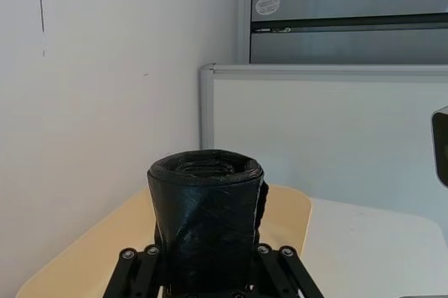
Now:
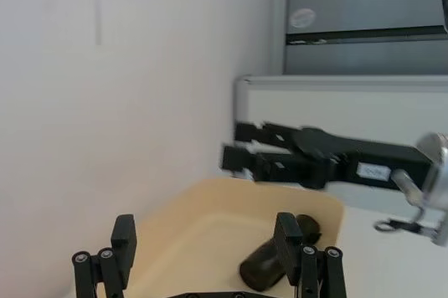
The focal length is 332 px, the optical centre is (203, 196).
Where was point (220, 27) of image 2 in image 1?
[182, 13]
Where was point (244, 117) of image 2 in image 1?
[208, 108]
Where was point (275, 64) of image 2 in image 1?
[240, 53]
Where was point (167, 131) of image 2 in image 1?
[127, 124]
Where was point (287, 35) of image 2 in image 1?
[252, 23]
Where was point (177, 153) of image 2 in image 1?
[139, 147]
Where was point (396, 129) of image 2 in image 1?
[361, 119]
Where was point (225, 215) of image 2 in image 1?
hidden
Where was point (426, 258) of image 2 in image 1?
[391, 249]
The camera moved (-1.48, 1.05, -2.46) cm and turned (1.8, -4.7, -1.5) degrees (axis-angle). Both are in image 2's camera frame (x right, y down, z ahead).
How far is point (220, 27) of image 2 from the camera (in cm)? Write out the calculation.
Same point in image 1: (182, 13)
Lens distortion: small
With the camera's turn undone = (182, 13) rotated by (-1.8, 4.7, 1.5) degrees = (214, 26)
Parallax in x = 214 − 220 = -6 px, too small to triangulate
Depth by eye ≈ 71.2 cm
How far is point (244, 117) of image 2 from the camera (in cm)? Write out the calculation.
Same point in image 1: (208, 108)
Lens distortion: small
With the camera's turn undone = (208, 108) rotated by (-1.8, 4.7, 1.5) degrees = (237, 119)
Parallax in x = 237 − 244 = -7 px, too small to triangulate
Depth by eye ≈ 82.7 cm
